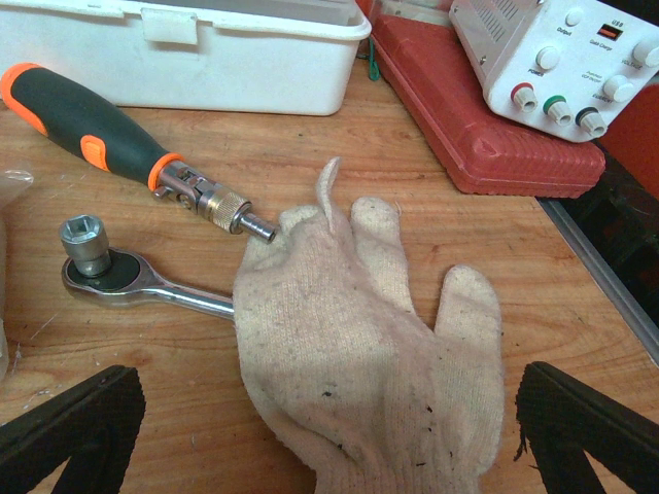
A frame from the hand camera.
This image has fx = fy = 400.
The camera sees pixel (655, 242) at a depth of 26.7 centimeters.
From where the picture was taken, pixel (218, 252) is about 21.3 centimeters away.
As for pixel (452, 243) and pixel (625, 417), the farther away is pixel (452, 243).
